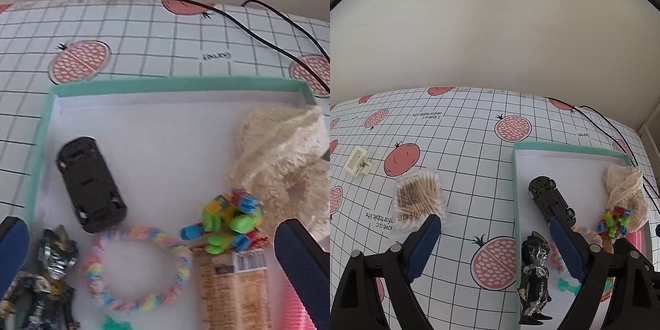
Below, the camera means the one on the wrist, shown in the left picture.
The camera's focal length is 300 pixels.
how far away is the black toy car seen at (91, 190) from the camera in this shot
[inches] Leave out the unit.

7.8

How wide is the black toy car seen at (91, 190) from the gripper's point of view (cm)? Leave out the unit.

3.5

